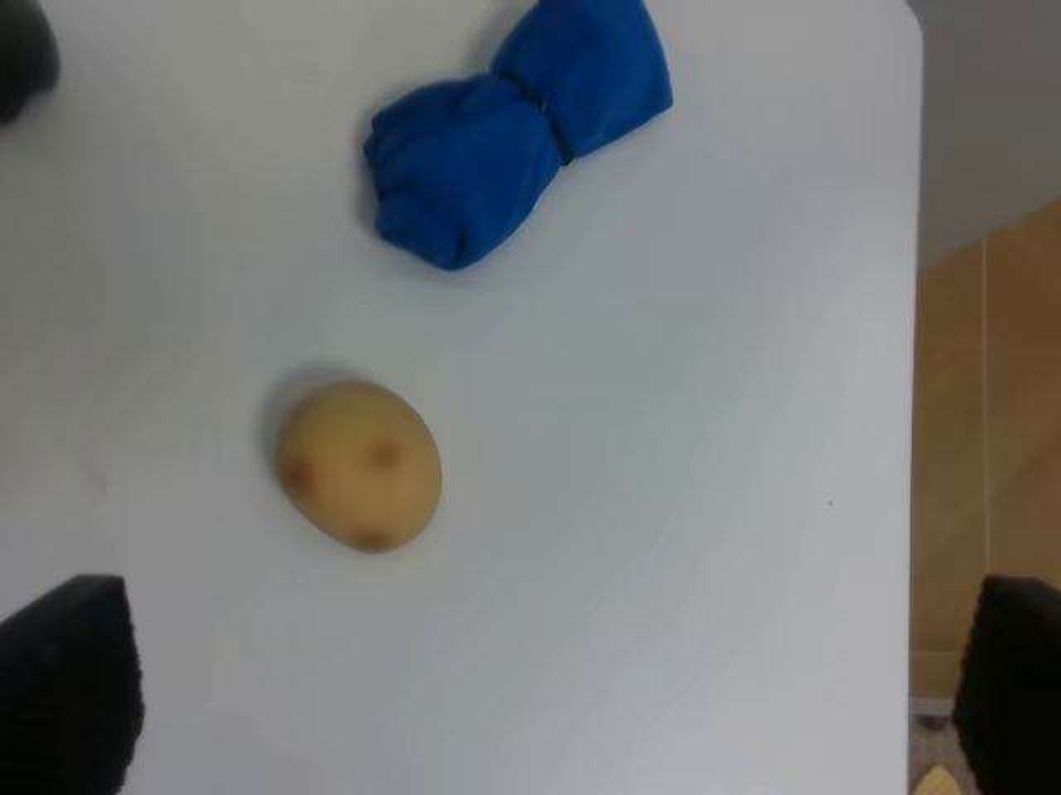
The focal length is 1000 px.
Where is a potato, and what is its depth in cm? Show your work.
Position in the image: (358, 467)
Edge pixels: (300, 404), (425, 528)
Size in pixels = √((425 − 300)² + (528 − 404)²) = 176 px
Physical size ≈ 7.4 cm
Distance = focal length × physical size ÷ size in pixels = 1000 × 7.4 ÷ 176 = 42.0 cm
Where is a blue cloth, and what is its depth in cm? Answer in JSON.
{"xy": [461, 153], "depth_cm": 42.9}
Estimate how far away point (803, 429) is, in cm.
50.4
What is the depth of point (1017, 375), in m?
1.685
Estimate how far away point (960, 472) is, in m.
1.650
